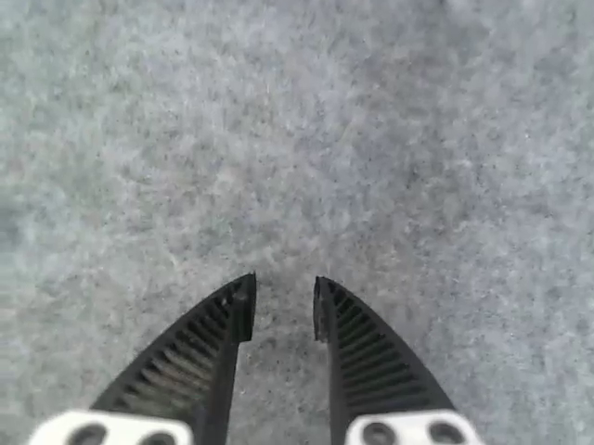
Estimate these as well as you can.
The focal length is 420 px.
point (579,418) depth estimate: 15 cm
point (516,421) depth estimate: 14 cm
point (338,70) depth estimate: 14 cm
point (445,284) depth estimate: 14 cm
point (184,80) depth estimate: 14 cm
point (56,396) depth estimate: 13 cm
